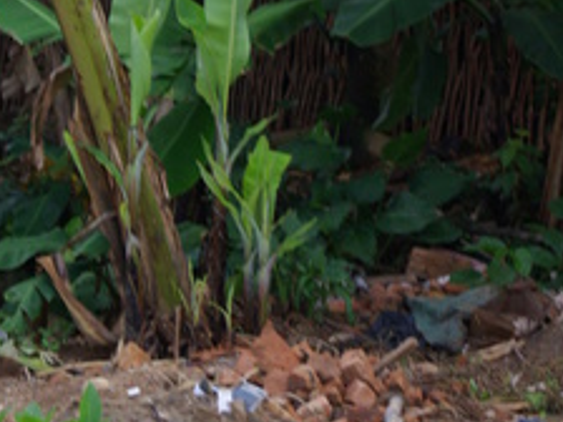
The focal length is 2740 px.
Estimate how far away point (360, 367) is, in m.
9.89
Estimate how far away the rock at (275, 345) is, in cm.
1010.0
